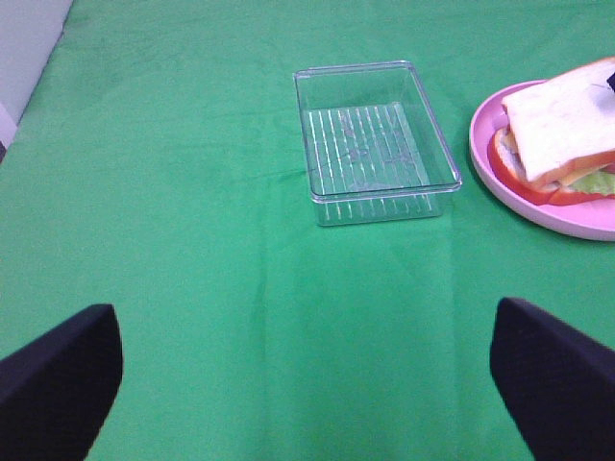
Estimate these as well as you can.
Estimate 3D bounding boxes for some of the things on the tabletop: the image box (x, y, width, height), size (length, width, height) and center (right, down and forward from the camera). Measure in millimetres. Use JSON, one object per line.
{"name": "wire dish rack", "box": [295, 61, 166, 165], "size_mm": [189, 129, 48], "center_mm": [62, -93, 483]}

